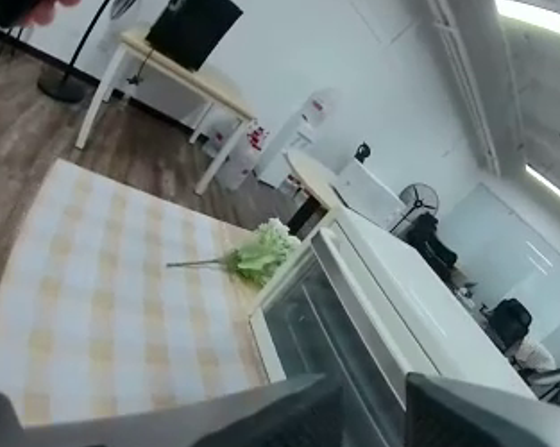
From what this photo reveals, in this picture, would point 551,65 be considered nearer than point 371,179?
No

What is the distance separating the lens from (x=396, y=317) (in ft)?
0.827

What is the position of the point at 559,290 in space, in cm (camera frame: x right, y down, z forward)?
(470.0, 112.8, 290.9)

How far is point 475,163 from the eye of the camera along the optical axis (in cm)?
454.8

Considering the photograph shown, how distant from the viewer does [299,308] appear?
430 mm

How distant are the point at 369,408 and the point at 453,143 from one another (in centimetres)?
510.1

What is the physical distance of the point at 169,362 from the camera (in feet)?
1.132

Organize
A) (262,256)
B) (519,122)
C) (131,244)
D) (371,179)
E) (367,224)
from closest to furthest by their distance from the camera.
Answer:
(367,224)
(131,244)
(262,256)
(371,179)
(519,122)

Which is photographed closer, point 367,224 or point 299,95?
point 367,224

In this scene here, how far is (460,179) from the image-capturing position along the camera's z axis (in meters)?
4.748

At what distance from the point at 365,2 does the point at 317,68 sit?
93.2cm

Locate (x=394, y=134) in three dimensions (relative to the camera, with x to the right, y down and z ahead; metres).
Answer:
(1.634, -1.371, 3.709)

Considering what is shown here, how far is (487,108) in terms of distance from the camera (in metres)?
3.363

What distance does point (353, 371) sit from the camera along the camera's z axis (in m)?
0.311

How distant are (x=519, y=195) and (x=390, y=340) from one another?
590.1 cm

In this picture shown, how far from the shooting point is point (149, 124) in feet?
8.655

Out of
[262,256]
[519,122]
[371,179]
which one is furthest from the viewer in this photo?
[519,122]

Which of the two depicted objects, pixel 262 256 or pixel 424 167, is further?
pixel 424 167

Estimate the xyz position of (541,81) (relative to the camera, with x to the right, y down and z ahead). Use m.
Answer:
(3.517, -2.251, 2.468)

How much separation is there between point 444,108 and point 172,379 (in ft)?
15.357

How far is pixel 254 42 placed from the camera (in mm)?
2602

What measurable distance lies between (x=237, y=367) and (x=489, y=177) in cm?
616.4

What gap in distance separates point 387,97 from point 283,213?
210.0 centimetres
